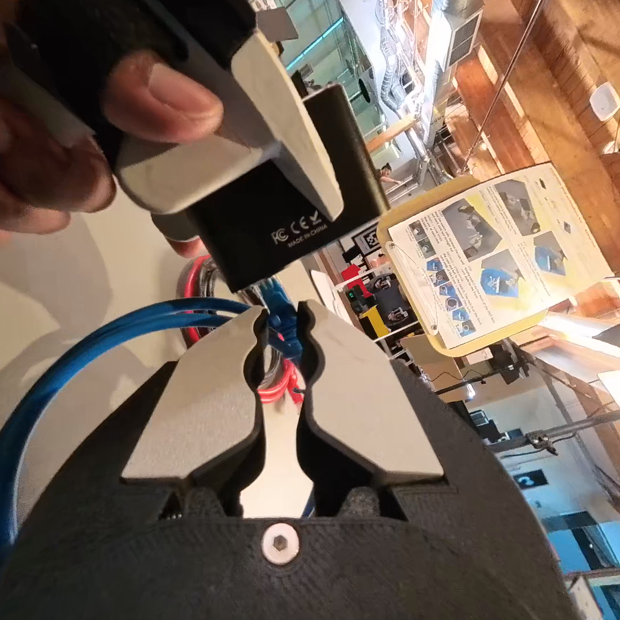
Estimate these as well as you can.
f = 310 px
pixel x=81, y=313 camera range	152 mm
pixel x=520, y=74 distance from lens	4017 mm
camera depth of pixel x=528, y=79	4001 mm
